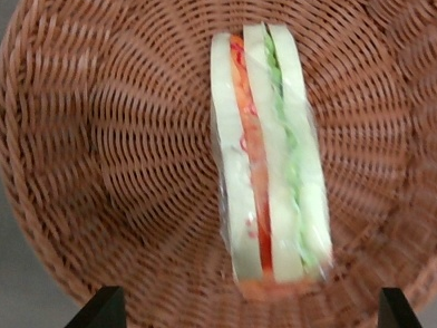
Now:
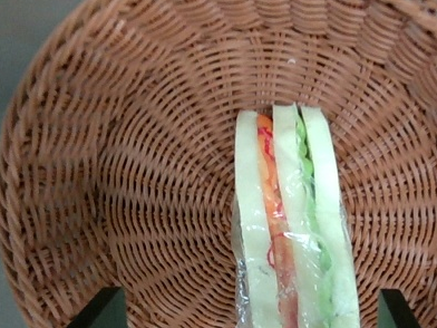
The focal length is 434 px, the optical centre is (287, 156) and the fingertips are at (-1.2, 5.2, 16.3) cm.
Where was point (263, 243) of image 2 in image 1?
[236, 132]
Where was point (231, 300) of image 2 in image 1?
[217, 220]
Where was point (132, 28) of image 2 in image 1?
out of view
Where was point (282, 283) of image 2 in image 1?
[253, 161]
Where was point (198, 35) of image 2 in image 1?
out of view
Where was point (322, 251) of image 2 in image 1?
[289, 135]
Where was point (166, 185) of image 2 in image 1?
[152, 113]
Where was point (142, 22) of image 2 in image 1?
out of view
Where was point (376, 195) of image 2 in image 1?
[343, 109]
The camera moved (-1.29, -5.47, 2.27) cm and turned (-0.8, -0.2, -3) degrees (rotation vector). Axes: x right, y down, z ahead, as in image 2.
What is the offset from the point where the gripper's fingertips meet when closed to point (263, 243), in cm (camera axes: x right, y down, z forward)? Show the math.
Match in image 1: (236, 132)
Lens distortion: small
Corrected for the turn = (236, 132) rotated by (0.8, 0.2, 3) degrees = (239, 123)
Shift in y = 123 - 243 = -120 px
Pixels from centre = 123 - 156 = -33 px
Depth = (focal length * move down - pixels from centre * move ahead) / shift = (434 * (-5.47) - (-33) * 2.27) / (-120) = (-2373.98 - (-74.91)) / (-120) = -2299.07 / (-120) = 19.2 cm
Right of the camera = (x - centre x) * depth / focal length = (263 - 287) * 19.2 / 434 = -1.1 cm
Down from the camera = (y - centre y) * depth / focal length = (243 - 156) * 19.2 / 434 = 3.8 cm
Offset = (right, down, depth) - fingertips = (-1.1, 3.8, 19.2) - (-1.2, 5.2, 16.3) = (0.1, -1.4, 2.9) cm
Between the fingers? no
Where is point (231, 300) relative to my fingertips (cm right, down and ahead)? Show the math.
Match in image 1: (217, 220)
Lens distortion: small
Corrected for the turn = (217, 220) rotated by (0.8, 0.2, 3) degrees = (216, 210)
Shift in y = 210 - 300 = -90 px
Pixels from centre = 210 - 156 = 54 px
Depth = (focal length * move down - pixels from centre * move ahead) / shift = (434 * (-5.47) - 54 * 2.27) / (-90) = (-2373.98 - 122.58) / (-90) = -2496.56 / (-90) = 27.7 cm
Right of the camera = (x - centre x) * depth / focal length = (231 - 287) * 27.7 / 434 = -3.6 cm
Down from the camera = (y - centre y) * depth / focal length = (300 - 156) * 27.7 / 434 = 9.2 cm
Offset = (right, down, depth) - fingertips = (-3.6, 9.2, 27.7) - (-1.2, 5.2, 16.3) = (-2.4, 4.0, 11.4) cm
Between the fingers? no
